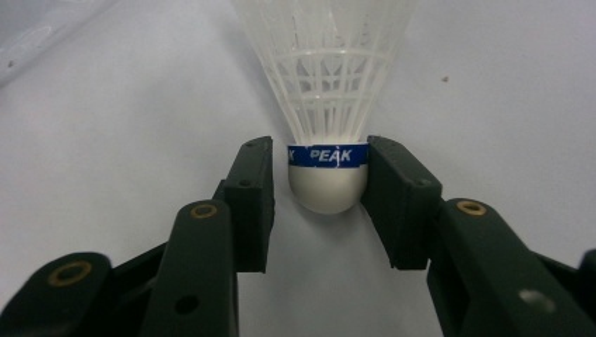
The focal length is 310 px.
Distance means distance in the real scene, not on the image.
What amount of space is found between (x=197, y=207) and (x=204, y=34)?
8.7cm

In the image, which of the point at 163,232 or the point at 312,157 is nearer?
the point at 312,157

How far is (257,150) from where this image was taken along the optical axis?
0.301 feet

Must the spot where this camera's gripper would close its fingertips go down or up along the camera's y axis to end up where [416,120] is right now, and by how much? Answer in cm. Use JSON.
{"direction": "up", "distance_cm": 2.4}

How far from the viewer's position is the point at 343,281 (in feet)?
0.355

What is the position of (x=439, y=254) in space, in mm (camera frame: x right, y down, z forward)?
(33, 20, 70)

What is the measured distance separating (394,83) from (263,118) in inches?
2.02

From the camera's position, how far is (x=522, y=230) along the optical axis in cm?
10.4

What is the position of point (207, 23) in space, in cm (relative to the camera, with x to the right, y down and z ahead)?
(-3.7, -6.0, 12.6)

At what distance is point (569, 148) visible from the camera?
0.106 m

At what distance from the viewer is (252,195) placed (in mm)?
70

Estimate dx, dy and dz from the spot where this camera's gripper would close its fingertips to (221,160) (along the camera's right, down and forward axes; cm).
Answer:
(-3.8, -0.9, 0.6)

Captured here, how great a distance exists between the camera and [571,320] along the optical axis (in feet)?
0.148

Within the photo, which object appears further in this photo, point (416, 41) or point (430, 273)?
point (416, 41)

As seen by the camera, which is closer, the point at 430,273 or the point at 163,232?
the point at 430,273

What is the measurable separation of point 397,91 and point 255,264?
0.267ft

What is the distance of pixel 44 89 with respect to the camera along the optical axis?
5.15 inches

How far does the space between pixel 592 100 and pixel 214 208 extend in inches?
5.21

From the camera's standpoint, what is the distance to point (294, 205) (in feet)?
0.372

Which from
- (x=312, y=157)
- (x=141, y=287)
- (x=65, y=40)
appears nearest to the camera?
(x=141, y=287)

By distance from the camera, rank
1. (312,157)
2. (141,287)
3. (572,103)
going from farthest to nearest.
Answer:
1. (572,103)
2. (312,157)
3. (141,287)

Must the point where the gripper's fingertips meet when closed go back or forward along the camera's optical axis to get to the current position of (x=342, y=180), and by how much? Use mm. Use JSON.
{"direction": "back", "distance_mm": 25}

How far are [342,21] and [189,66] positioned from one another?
2.83 inches

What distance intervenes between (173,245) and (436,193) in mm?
58

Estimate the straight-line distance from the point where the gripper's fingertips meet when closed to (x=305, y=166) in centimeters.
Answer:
2.7

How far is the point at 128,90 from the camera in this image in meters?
0.126

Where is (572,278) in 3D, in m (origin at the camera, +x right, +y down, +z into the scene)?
(0.056, 0.022, 0.062)
